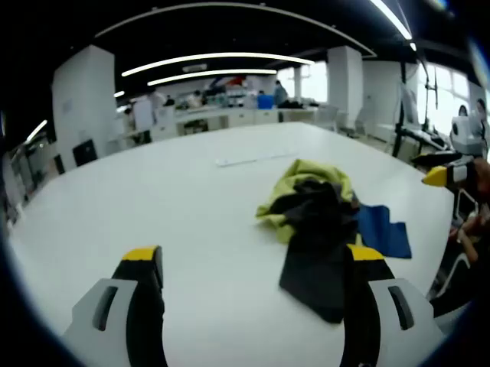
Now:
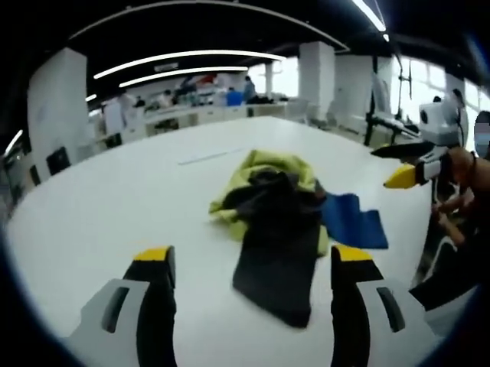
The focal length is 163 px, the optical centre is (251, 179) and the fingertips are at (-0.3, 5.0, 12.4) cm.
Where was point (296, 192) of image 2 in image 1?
[340, 203]
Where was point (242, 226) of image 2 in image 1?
[288, 231]
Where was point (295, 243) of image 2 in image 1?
[335, 249]
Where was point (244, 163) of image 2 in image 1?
[288, 171]
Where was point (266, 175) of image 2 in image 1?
[311, 184]
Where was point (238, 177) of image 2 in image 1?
[283, 184]
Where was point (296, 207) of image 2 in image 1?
[338, 216]
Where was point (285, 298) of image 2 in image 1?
[324, 298]
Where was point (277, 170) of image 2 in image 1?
[320, 179]
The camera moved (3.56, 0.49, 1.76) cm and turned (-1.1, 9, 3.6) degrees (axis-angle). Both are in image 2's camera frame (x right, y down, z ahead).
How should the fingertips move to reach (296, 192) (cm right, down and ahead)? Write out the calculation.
In image 1: (340, 203)
Lens distortion: too large to triangulate
Depth ≈ 21.8 cm
Right of the camera ≈ 6.2 cm
Down from the camera ≈ 1.7 cm
Offset = (right, down, depth) − fingertips = (6.2, 1.7, 21.8) − (-0.3, 5.0, 12.4) = (6.5, -3.3, 9.4) cm
Between the fingers? no
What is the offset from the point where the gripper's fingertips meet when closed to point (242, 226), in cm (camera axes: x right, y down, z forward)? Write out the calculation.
In image 1: (288, 231)
Lens distortion: too large to triangulate
Depth ≈ 22.0 cm
Right of the camera ≈ -1.2 cm
Down from the camera ≈ 6.5 cm
Offset = (right, down, depth) − fingertips = (-1.2, 6.5, 22.0) − (-0.3, 5.0, 12.4) = (-0.9, 1.5, 9.6) cm
Between the fingers? no
